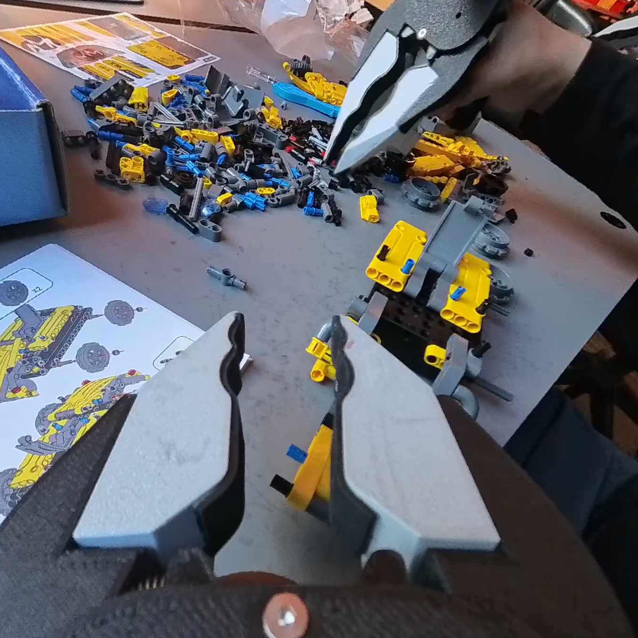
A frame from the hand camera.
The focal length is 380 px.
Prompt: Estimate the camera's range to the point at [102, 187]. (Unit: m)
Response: Approx. 0.246 m

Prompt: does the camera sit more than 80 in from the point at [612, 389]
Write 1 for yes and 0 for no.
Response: 0

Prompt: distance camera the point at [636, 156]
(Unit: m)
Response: Approx. 0.351 m

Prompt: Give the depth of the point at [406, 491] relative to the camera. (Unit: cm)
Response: Approx. 6.9 cm

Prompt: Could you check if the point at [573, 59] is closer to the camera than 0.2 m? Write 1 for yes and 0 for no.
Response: 0

